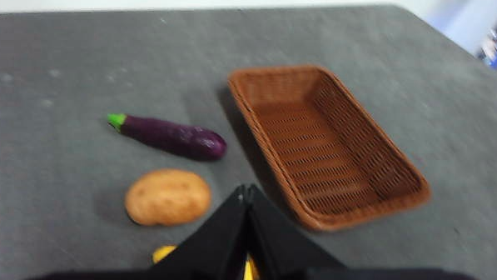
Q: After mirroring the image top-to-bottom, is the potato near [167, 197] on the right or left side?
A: left
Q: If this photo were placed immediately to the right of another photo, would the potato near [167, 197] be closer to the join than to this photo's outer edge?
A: yes
